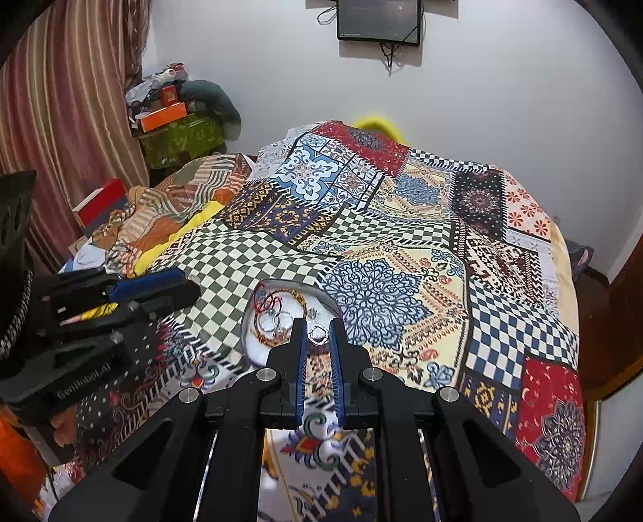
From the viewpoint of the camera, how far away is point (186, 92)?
1047 mm

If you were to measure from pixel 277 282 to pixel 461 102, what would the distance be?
1.275 metres

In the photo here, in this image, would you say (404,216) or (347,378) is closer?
(347,378)

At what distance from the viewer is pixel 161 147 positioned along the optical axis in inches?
48.07

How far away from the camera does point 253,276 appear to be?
0.307 meters

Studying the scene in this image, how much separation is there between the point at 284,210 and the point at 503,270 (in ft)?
1.317

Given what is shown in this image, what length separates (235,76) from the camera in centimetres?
118.4

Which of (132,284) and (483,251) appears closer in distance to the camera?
(132,284)

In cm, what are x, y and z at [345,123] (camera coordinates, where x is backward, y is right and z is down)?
(-121.6, 17.8, -79.4)

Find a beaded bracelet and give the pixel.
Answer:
(299, 299)

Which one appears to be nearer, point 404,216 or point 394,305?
point 394,305

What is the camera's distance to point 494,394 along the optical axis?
165mm

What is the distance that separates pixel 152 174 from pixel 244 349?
1800mm

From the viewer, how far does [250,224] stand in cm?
42.3

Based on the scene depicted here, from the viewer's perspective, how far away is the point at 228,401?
6.5 centimetres

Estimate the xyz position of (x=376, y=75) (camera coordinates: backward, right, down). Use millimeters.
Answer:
(-953, 320, -961)

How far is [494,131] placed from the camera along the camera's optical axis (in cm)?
87.2

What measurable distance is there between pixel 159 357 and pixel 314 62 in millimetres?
1434
